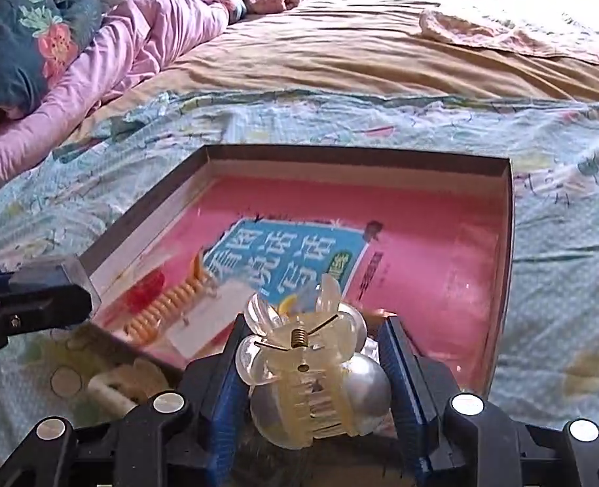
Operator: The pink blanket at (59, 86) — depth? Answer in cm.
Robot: 70.7 cm from the camera.
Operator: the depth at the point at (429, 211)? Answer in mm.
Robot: It's roughly 307 mm from the lens.
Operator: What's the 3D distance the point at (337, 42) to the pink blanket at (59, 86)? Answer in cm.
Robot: approx 61.7 cm
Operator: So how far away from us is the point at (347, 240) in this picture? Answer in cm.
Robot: 29.9 cm, roughly.
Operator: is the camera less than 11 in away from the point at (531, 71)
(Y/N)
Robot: N.
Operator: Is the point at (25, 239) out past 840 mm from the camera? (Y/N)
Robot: N.
